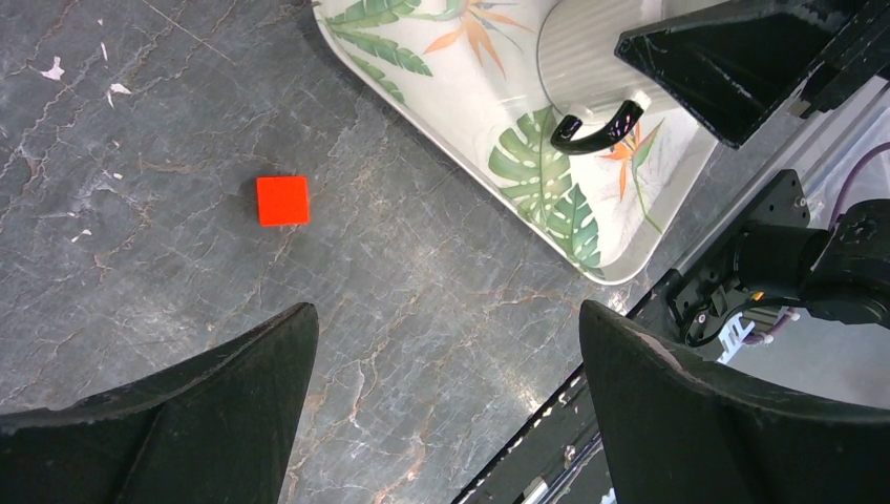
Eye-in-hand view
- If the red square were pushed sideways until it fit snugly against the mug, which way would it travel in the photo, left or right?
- right
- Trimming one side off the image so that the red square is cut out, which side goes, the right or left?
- left
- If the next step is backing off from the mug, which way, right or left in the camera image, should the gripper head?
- left
